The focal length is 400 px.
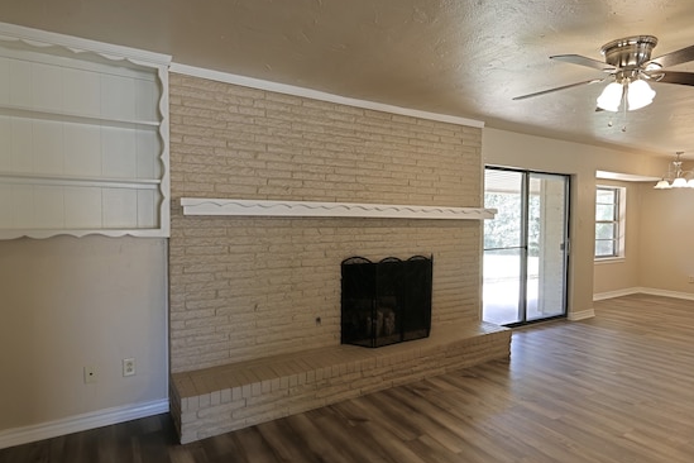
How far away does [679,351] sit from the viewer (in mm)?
4141

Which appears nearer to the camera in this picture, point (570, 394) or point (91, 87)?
point (91, 87)

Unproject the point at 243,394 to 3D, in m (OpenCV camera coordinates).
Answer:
(-0.69, 1.09, 2.70)

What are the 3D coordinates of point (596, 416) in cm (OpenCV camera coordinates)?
(179, 133, 279)

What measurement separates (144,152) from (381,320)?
232 cm

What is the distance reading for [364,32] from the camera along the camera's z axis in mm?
2251

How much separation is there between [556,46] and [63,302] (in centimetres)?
346

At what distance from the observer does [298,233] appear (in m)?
3.38

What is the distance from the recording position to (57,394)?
2615 millimetres

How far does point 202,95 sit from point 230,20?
0.91 metres

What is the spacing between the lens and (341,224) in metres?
3.59

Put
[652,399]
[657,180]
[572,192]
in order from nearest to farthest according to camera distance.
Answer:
1. [652,399]
2. [572,192]
3. [657,180]

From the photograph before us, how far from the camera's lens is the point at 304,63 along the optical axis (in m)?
2.77

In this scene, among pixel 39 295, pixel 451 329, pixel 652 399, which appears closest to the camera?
pixel 39 295

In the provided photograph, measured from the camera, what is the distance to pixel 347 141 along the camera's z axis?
3604 millimetres

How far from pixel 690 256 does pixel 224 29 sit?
27.1 ft

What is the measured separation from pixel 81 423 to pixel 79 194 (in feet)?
4.90

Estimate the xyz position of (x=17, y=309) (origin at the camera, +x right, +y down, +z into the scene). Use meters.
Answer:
(-2.01, 0.47, 2.51)

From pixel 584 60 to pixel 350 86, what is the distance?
173cm

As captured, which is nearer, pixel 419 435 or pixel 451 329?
pixel 419 435

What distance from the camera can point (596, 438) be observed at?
251 cm

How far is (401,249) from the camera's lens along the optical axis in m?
3.96

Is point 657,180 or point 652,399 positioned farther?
point 657,180
